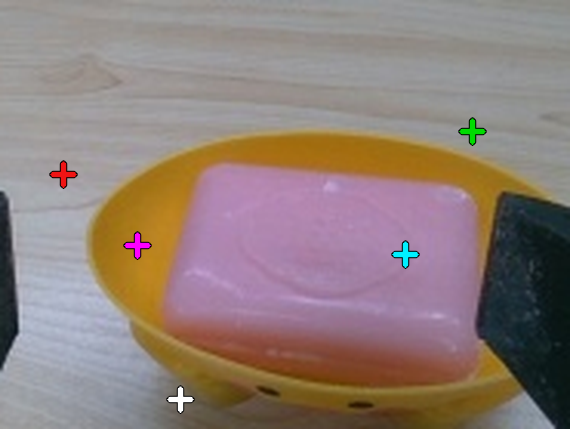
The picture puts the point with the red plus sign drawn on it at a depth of 260 mm.
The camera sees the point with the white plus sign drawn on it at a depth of 206 mm.
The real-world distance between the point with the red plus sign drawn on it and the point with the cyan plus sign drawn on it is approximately 150 mm.
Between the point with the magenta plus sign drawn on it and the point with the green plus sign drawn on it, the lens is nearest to the point with the magenta plus sign drawn on it.
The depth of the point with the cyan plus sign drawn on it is 171 mm.
